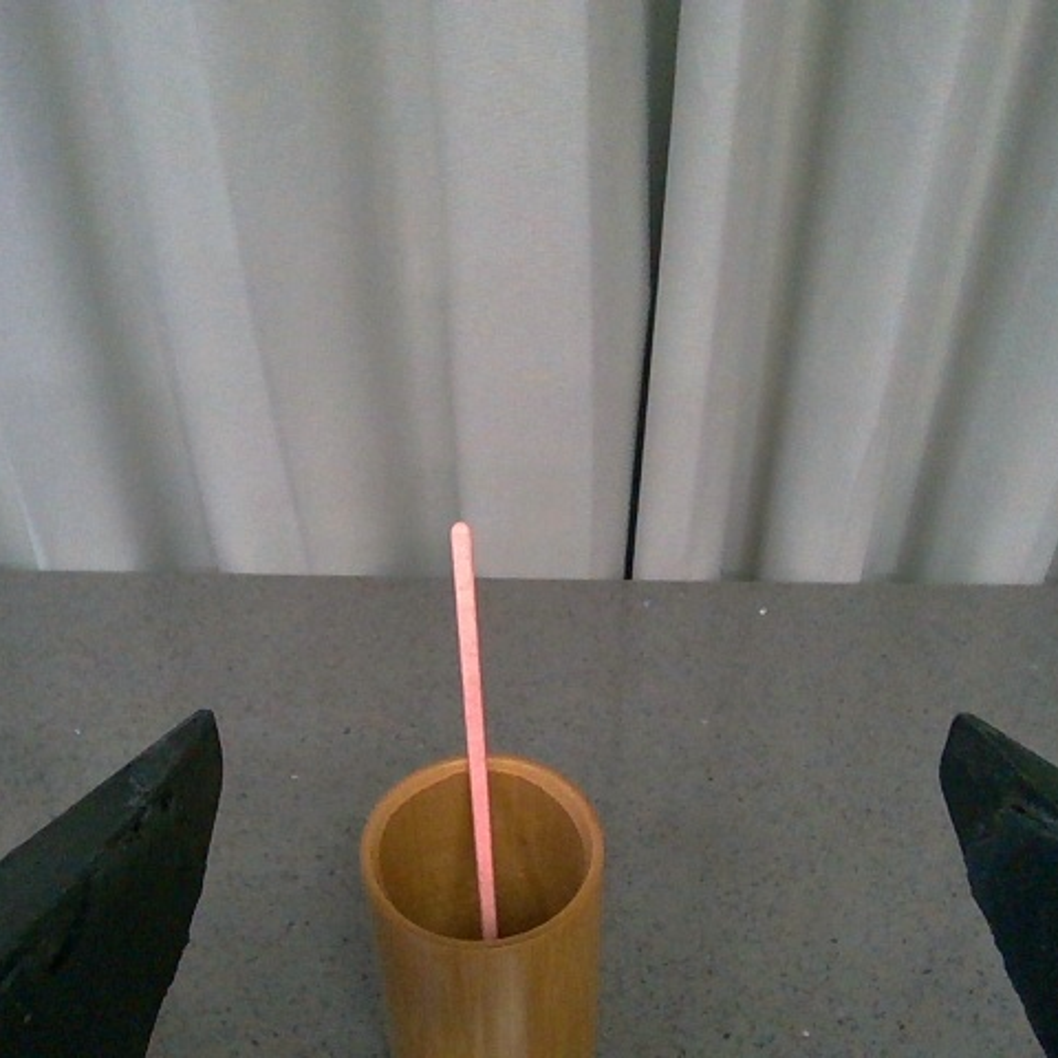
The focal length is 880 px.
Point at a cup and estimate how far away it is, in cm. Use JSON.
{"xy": [519, 992], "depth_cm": 26.2}
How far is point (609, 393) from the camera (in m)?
0.588
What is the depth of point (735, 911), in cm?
41.0
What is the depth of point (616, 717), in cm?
53.1
